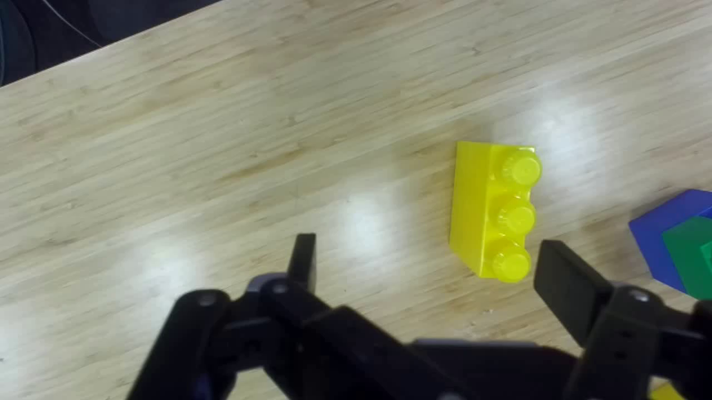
farther of the tall yellow block seen at (489, 214) and pixel (408, 85) = Pixel (408, 85)
pixel (625, 240) z-depth = 37.3 centimetres
pixel (160, 268) distance to camera = 36.8 centimetres
estimated 3D distance, pixel (625, 240) to the tall yellow block seen at (489, 214) = 17.8 centimetres
pixel (316, 224) z-depth = 36.3 centimetres
